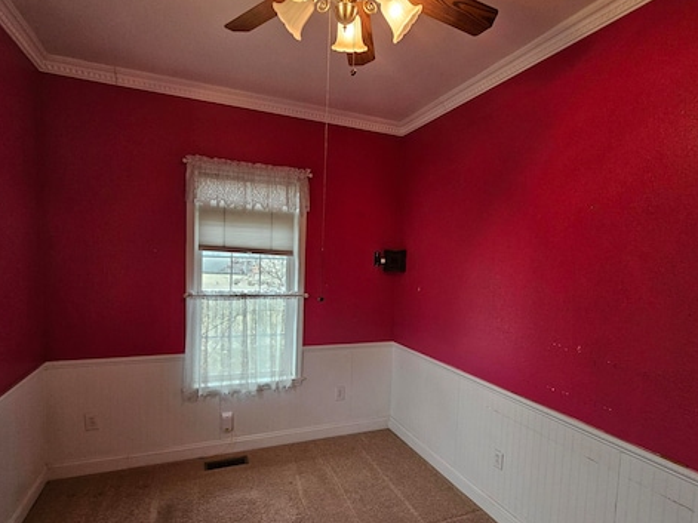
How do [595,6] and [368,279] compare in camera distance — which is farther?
[368,279]

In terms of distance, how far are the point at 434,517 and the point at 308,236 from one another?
2.13m

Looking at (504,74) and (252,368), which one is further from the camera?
(252,368)

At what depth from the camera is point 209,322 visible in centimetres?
292

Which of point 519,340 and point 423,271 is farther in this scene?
point 423,271

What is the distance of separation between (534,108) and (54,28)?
8.51ft

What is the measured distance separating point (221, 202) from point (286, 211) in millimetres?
481

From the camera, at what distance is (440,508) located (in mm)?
2334

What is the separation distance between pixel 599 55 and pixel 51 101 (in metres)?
3.08

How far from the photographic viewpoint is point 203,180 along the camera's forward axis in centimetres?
289

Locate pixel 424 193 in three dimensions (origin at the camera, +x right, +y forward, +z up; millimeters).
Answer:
(598, 3155, 525)

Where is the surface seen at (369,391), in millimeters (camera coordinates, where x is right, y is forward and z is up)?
(185, 3431, -1156)

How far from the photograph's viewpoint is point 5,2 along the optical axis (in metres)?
1.99

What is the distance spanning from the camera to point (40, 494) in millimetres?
2404

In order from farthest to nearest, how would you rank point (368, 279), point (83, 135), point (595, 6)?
point (368, 279) > point (83, 135) > point (595, 6)

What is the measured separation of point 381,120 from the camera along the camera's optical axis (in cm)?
338

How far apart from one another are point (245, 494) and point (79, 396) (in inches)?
50.7

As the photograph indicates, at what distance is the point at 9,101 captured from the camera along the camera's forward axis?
2.14 metres

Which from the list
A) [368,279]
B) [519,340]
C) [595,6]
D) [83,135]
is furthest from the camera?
[368,279]

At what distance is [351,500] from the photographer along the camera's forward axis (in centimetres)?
240

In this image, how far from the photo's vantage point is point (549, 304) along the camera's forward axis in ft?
6.61

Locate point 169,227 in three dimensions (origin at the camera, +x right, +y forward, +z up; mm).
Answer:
(-1259, 2856, 229)

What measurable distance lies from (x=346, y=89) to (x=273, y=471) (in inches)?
107
